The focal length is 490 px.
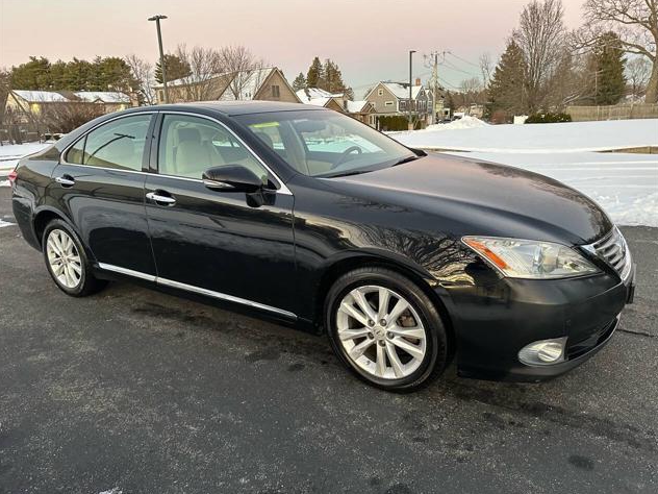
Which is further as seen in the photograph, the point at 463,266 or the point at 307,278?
the point at 307,278

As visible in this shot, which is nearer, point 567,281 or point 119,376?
point 567,281

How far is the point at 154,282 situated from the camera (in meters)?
3.55

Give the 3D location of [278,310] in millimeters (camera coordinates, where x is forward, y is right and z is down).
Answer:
(2970, -306, 382)

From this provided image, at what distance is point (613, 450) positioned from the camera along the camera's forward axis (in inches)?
86.0

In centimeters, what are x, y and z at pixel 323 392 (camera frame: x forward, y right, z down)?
(275, -3, 81)

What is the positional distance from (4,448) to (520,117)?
43.7 meters

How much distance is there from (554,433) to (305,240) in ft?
5.12

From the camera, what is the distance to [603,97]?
52436mm

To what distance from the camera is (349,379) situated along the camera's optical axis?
2855 millimetres

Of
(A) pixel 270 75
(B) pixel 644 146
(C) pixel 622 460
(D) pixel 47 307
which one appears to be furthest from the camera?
(A) pixel 270 75

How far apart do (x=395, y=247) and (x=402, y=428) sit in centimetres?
89

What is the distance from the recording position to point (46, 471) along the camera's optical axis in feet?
7.30

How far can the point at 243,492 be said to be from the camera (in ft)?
6.77

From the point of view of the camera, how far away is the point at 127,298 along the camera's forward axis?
424 centimetres

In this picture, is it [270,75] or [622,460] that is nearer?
[622,460]

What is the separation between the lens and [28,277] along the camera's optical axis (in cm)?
491

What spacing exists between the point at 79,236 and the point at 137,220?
83 centimetres

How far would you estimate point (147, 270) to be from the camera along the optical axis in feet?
11.7

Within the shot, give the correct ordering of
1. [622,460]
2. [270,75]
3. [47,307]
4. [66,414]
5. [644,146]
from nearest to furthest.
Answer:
[622,460] → [66,414] → [47,307] → [644,146] → [270,75]

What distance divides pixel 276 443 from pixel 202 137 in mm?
2002

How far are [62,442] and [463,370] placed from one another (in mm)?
2020

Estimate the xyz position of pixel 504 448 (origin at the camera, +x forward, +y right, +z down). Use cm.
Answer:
(224, 80, 92)
